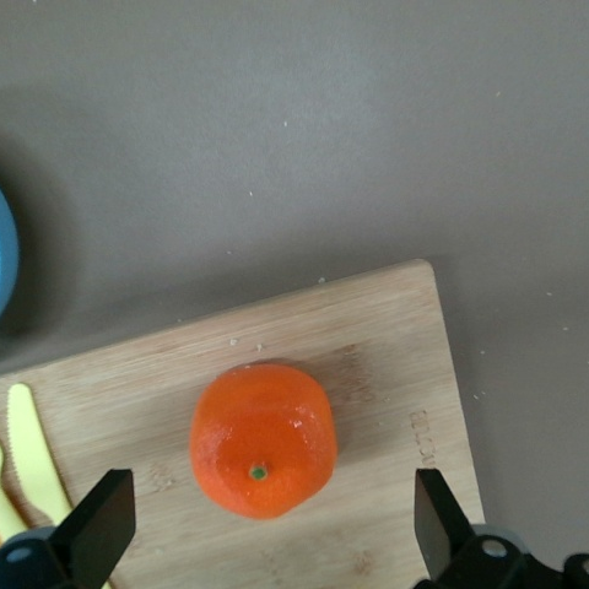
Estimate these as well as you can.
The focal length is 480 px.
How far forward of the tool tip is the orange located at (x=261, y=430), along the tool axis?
About 5 cm.

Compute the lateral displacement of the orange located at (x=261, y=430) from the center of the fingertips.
Left 1 cm.

